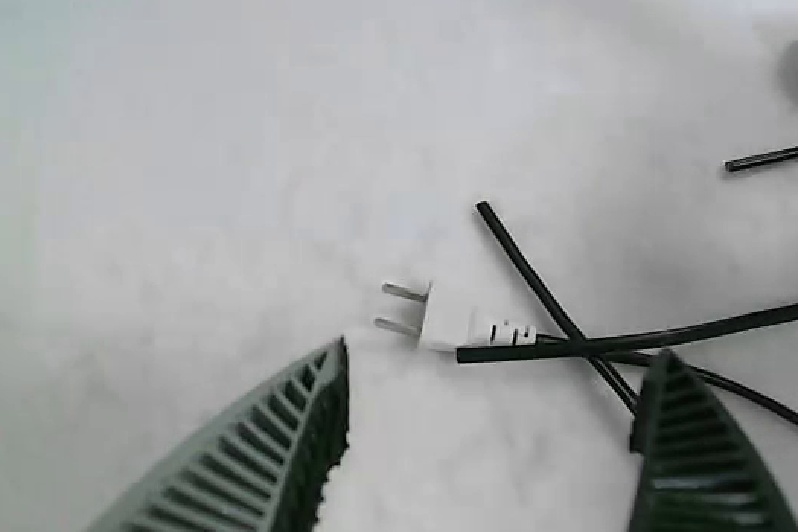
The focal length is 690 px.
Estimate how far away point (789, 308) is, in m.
0.235
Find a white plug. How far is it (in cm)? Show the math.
Position in the image: (453, 323)
Opposite edges: (447, 351), (463, 302)
Span in the image = √((463 - 447)² + (351 - 302)²) = 52 px
True span ≈ 1.8 cm
Depth = focal length · true span / span in the image = 690 · 1.8 / 52 = 23.9 cm
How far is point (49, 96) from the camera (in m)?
0.285
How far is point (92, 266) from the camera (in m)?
0.251
